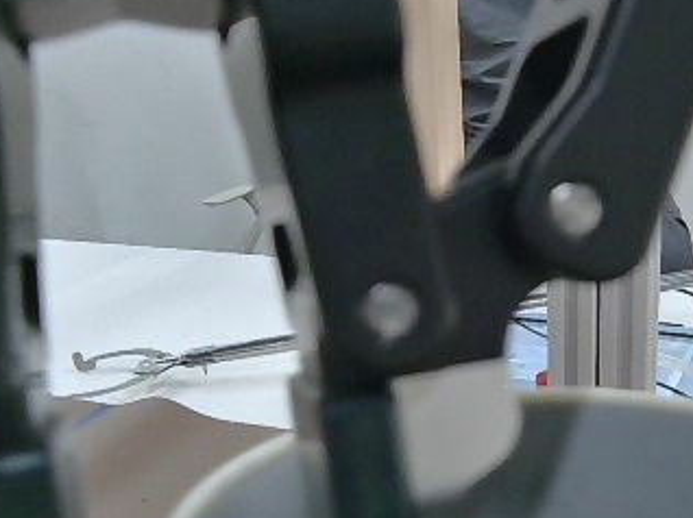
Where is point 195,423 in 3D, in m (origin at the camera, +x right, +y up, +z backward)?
(-0.111, -0.122, -0.756)

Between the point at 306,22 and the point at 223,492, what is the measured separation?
0.060m

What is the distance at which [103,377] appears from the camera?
1.107m

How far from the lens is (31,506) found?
0.312 ft

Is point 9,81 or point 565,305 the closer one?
point 9,81

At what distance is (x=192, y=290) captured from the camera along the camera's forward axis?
1387 millimetres

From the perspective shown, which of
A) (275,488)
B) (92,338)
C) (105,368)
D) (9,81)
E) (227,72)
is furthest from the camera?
(92,338)

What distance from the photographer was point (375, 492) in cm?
9.7

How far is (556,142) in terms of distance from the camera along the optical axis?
8.7cm

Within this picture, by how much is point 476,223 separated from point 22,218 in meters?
0.038

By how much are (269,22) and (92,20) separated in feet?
0.052

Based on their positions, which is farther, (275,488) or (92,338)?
(92,338)

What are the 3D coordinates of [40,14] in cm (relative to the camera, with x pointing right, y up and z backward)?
(-2.5, 2.0, -8.8)

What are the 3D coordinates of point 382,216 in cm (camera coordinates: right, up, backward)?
(0.3, 0.4, -8.9)

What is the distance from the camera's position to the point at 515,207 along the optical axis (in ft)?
0.293

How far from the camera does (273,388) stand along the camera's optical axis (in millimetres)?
1053

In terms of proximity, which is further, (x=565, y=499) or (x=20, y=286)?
(x=565, y=499)

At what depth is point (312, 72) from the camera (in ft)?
0.312

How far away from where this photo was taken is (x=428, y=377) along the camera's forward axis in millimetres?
101

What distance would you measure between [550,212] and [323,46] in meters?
0.026

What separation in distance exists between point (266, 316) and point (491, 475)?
3.713 ft

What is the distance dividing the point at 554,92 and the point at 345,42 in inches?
0.80

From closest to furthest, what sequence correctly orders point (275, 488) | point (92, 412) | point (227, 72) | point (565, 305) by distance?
1. point (227, 72)
2. point (275, 488)
3. point (565, 305)
4. point (92, 412)
